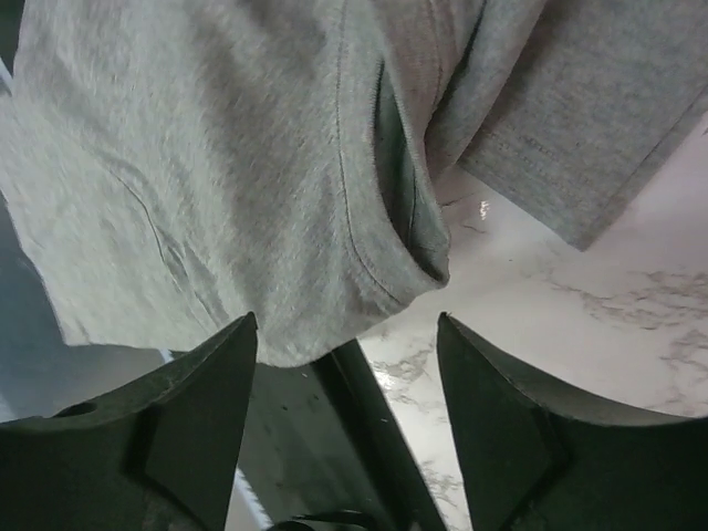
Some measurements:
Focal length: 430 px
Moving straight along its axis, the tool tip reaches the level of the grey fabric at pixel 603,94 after two inches.
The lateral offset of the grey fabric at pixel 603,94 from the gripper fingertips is three inches to the right.
